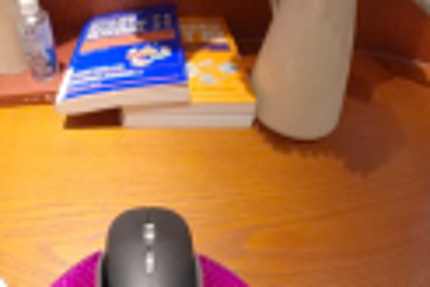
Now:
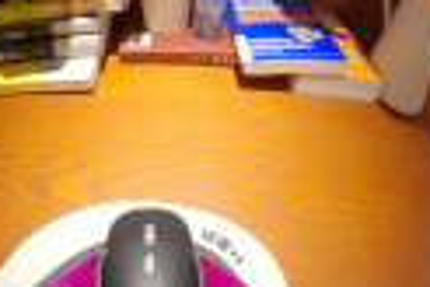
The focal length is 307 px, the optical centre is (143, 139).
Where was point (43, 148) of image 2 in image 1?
out of view
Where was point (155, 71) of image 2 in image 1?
out of view
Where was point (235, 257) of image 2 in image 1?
out of view
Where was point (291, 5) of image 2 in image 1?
[155, 20]
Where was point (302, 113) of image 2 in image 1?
[127, 153]
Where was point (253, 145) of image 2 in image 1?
[51, 194]
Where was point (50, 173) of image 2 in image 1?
out of view
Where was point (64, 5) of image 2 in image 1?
out of view
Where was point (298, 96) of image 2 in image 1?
[133, 131]
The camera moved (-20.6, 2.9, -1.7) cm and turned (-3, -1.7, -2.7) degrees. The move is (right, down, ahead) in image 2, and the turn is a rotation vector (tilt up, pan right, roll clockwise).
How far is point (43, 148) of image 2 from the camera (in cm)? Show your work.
Same point in image 1: out of view, so can't triangulate
Depth by eye ≈ 33.3 cm
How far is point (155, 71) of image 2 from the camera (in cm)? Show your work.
Same point in image 1: out of view, so can't triangulate
Depth by eye ≈ 41.0 cm
